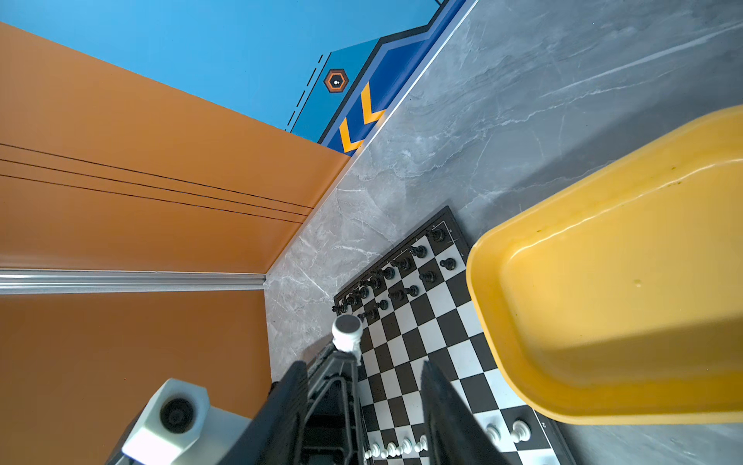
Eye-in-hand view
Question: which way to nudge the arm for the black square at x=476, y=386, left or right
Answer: Right.

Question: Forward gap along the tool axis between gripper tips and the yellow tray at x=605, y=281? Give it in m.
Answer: Roughly 0.135 m.

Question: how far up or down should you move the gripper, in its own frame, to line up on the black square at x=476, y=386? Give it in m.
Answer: Down: 0.213 m.

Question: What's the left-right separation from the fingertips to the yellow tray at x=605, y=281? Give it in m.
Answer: Right: 0.233 m.

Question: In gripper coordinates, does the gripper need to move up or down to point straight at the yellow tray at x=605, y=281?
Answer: Down.

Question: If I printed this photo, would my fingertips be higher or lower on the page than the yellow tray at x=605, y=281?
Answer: Lower.

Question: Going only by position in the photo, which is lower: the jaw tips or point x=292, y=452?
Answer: Point x=292, y=452.

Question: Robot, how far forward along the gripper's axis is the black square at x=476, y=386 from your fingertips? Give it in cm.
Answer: Roughly 13.4 cm.

